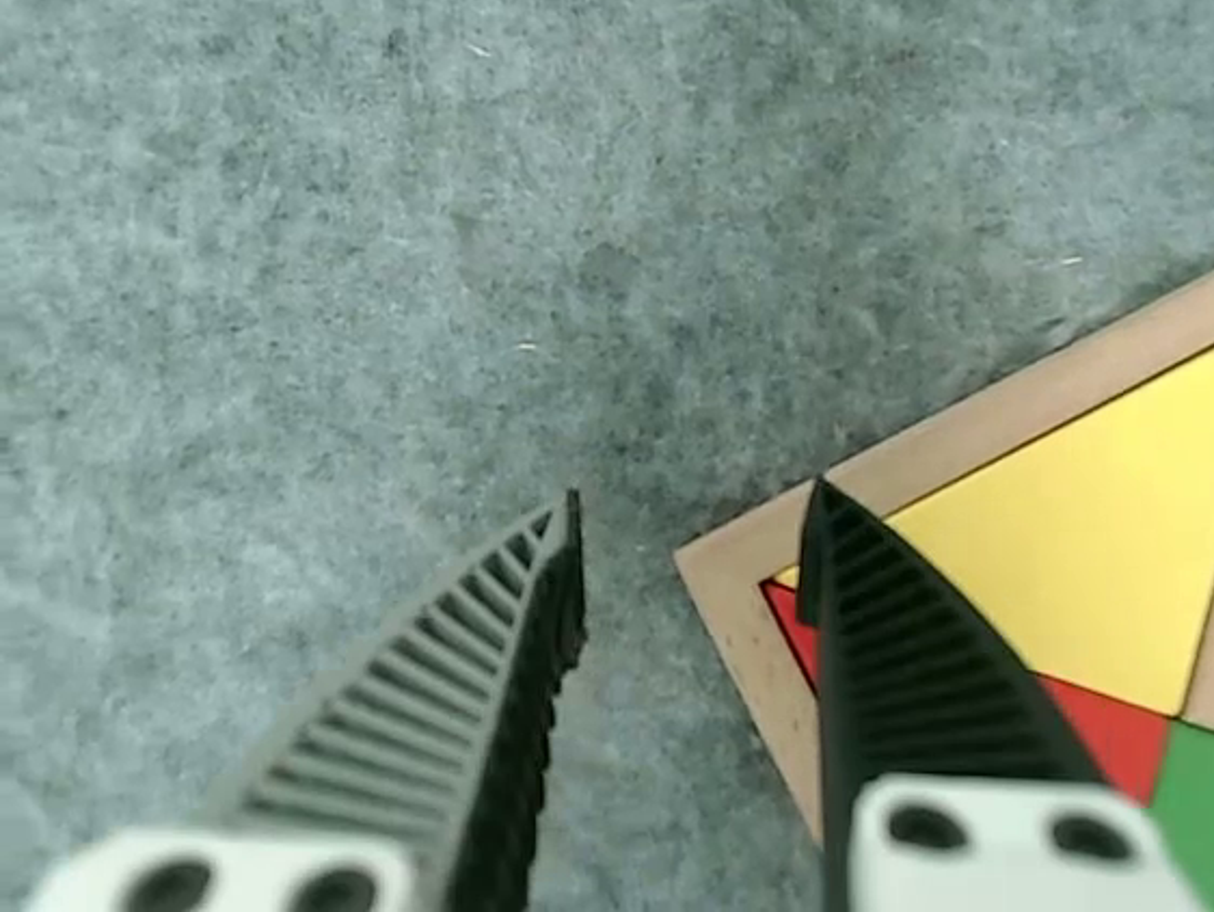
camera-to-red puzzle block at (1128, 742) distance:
14.5 centimetres.
